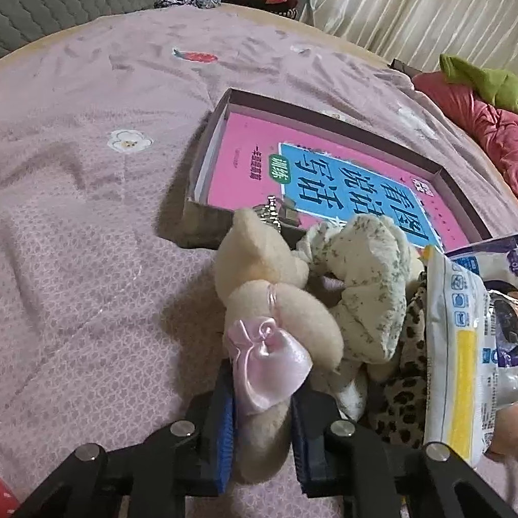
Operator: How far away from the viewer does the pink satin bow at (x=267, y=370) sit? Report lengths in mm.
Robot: 97 mm.
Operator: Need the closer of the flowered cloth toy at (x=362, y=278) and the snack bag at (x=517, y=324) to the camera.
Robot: The flowered cloth toy.
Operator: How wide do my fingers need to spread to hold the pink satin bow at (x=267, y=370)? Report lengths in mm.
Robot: 25 mm.
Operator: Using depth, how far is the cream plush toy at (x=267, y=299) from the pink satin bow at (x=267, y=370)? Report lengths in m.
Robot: 0.027 m.
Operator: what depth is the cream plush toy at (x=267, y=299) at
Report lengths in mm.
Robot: 112 mm.
